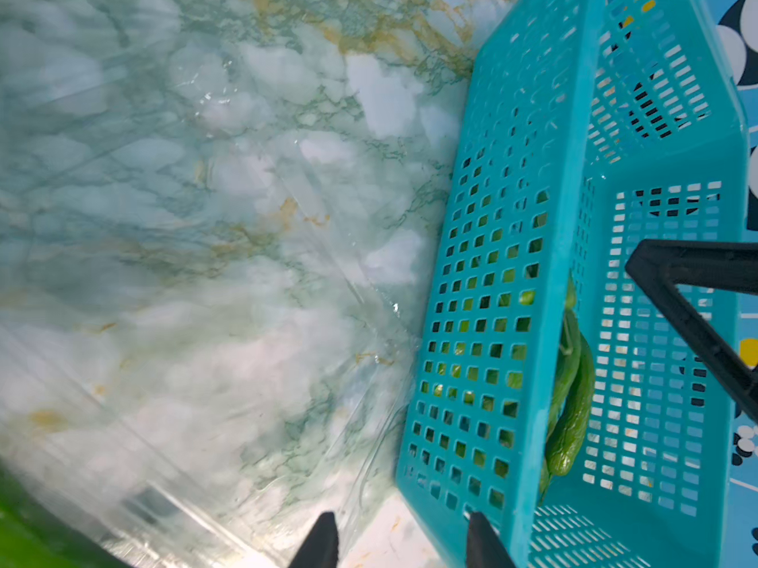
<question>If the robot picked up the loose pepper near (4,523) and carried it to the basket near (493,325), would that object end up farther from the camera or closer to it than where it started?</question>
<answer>Farther</answer>
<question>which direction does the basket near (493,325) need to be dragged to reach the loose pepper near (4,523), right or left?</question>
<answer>Left</answer>
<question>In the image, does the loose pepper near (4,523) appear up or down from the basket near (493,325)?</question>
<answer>Down</answer>
